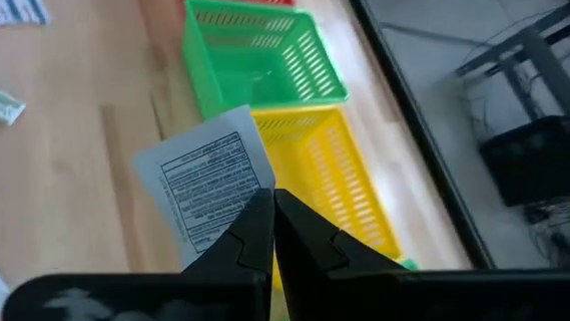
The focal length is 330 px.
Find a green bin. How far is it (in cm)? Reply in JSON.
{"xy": [255, 56], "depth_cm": 37.6}
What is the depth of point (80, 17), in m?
0.285
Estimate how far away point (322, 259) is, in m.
0.062
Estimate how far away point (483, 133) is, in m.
2.436
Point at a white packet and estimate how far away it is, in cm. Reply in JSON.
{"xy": [204, 172], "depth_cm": 11.1}
